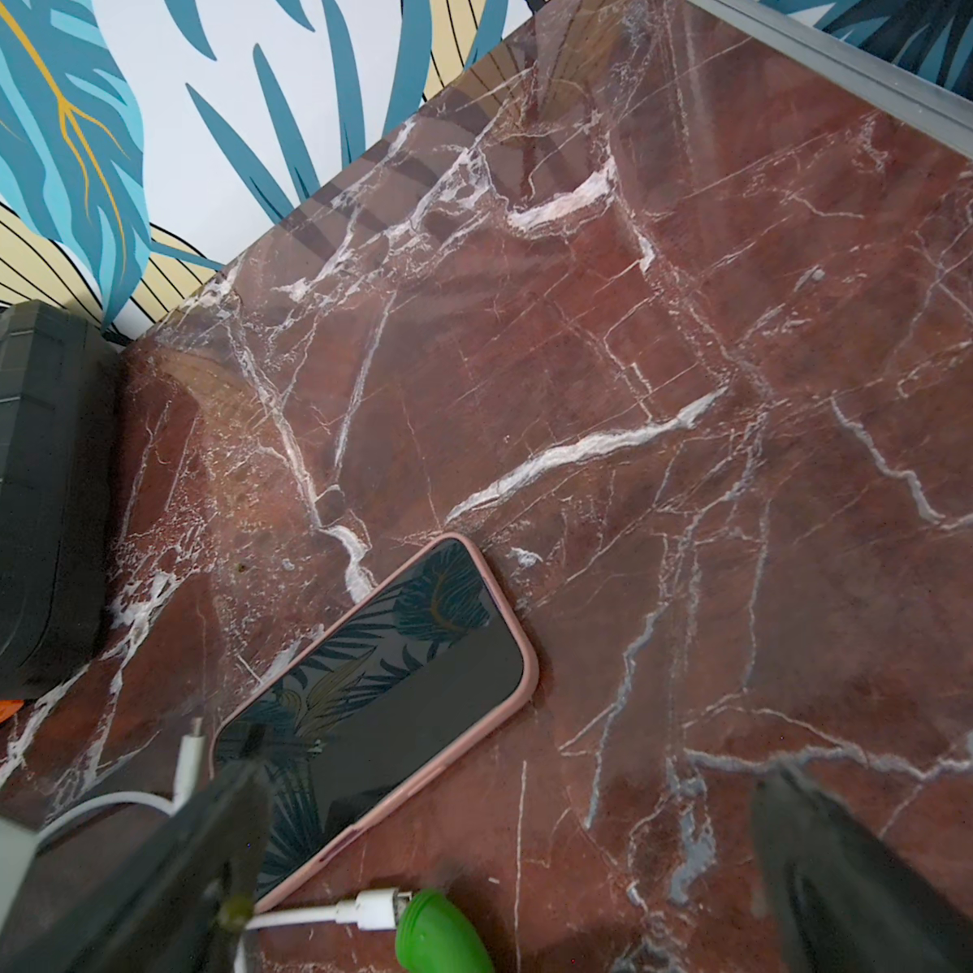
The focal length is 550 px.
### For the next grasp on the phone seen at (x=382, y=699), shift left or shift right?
Should be left.

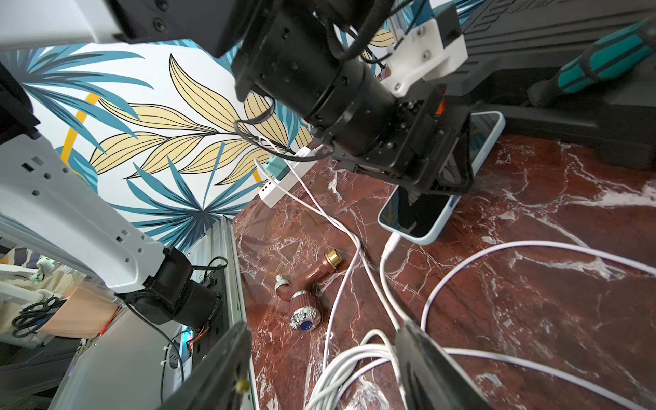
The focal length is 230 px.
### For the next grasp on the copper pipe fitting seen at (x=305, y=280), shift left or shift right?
Should be left.

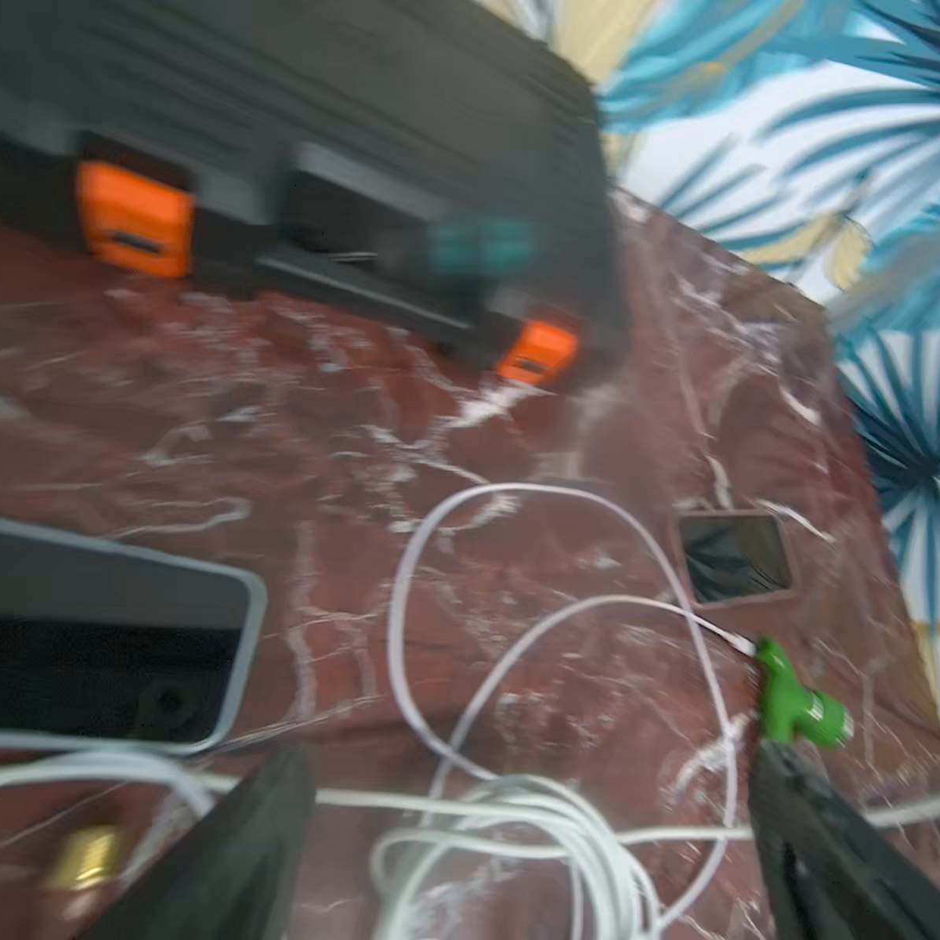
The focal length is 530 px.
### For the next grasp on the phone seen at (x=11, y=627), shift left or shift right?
Should be left.

